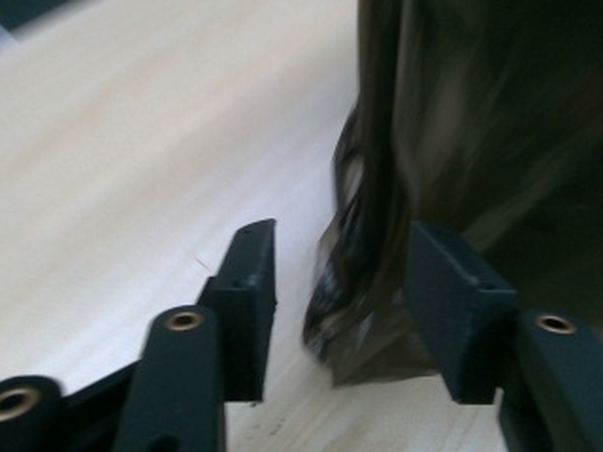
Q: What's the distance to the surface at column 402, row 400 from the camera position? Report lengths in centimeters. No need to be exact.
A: 17 centimeters
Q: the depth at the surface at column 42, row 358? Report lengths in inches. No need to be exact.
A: 7 inches
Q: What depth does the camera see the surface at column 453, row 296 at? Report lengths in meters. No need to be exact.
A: 0.08 meters
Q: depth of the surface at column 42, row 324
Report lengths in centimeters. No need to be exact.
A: 19 centimeters
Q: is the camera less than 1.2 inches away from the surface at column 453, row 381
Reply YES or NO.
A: NO
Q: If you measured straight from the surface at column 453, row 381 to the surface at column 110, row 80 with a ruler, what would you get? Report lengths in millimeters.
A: 286 millimeters
